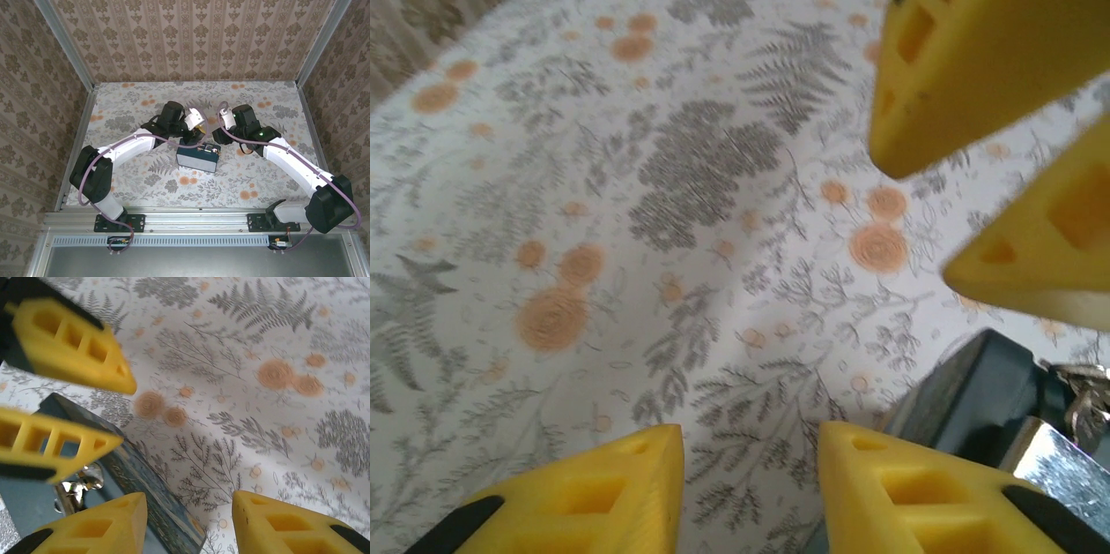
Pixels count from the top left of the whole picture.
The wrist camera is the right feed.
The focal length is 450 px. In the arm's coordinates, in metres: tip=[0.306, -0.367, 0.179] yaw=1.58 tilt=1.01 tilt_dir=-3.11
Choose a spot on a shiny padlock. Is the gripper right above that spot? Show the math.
Shiny padlock: at (1054, 464)
Where the gripper would land: (764, 510)
Offset right in the image ≈ 0.074 m
Offset up in the image ≈ -0.001 m
Image right, in the arm's axes = (cos(yaw), sin(yaw)) = (cos(1.58), sin(1.58)) = (-0.009, 1.000)
Image up, in the arm's axes = (-sin(yaw), cos(yaw)) = (-1.000, -0.009)
Move = offset right × image right + offset up × image up = 0.074 × (-0.009, 1.000) + (-0.001) × (-1.000, -0.009) = (0.000, 0.074) m
New position = tip + move = (0.306, -0.367) + (0.000, 0.074) = (0.306, -0.293) m
Length of the move = √(0.000² + 0.074²) = 0.074 m
Lined up (within 0.02 m)? 0.074 ≥ 0.02, so no
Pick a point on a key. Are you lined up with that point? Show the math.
Key: at (1078, 387)
Where the gripper would land: (764, 510)
Offset right in the image ≈ 0.094 m
Offset up in the image ≈ 0.021 m
Image right, in the arm's axes = (cos(yaw), sin(yaw)) = (cos(1.58), sin(1.58)) = (-0.009, 1.000)
Image up, in the arm's axes = (-sin(yaw), cos(yaw)) = (-1.000, -0.009)
Move = offset right × image right + offset up × image up = 0.094 × (-0.009, 1.000) + 0.021 × (-1.000, -0.009) = (-0.022, 0.094) m
New position = tip + move = (0.306, -0.367) + (-0.022, 0.094) = (0.284, -0.273) m
Length of the move = √((-0.022)² + 0.094²) = 0.097 m
Lined up (within 0.02 m)? 0.097 ≥ 0.02, so no
